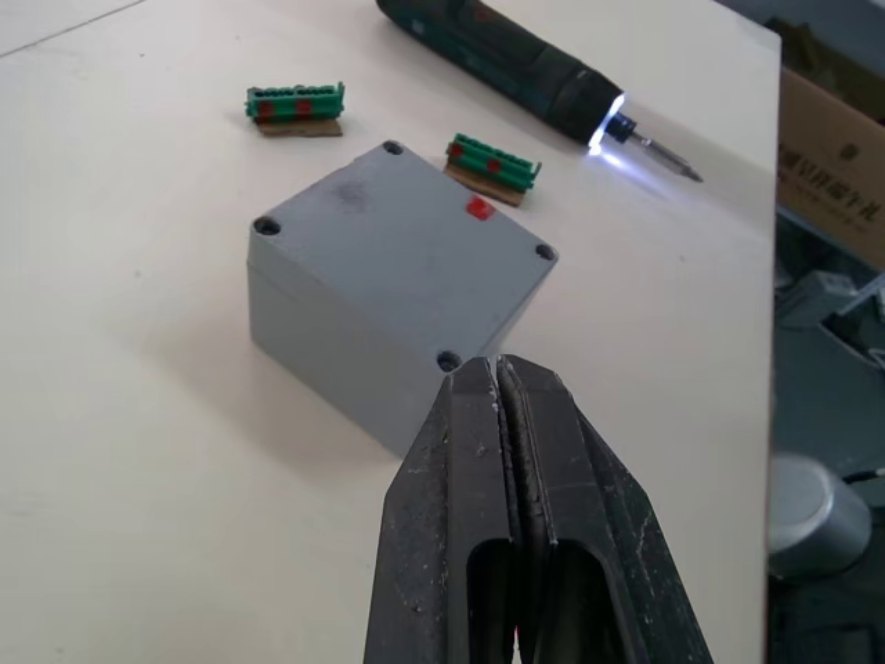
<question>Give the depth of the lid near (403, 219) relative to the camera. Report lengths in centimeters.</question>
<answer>17.7 cm</answer>
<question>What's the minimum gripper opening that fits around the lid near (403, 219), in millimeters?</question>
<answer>77 mm</answer>
